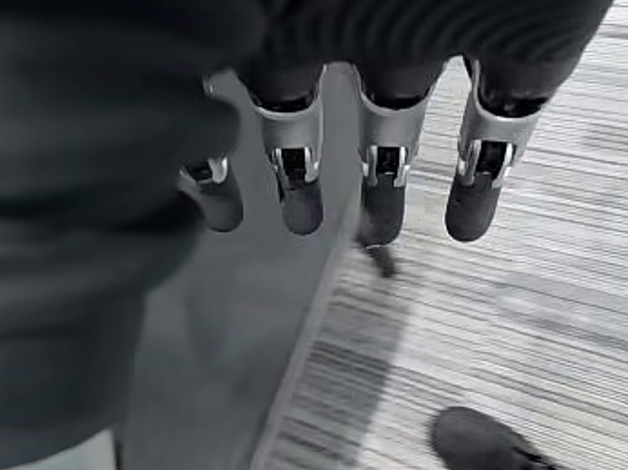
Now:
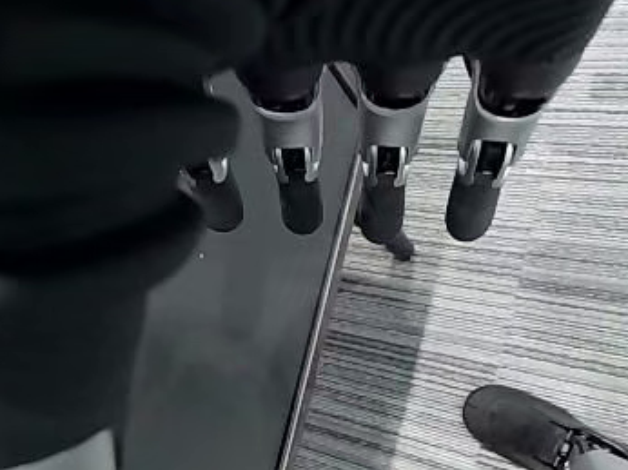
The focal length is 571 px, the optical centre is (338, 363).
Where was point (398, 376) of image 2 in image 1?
[368, 389]
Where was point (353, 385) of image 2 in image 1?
[321, 394]
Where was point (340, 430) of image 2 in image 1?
[304, 437]
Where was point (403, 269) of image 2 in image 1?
[385, 285]
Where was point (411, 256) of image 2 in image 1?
[393, 273]
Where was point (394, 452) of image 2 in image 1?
[356, 464]
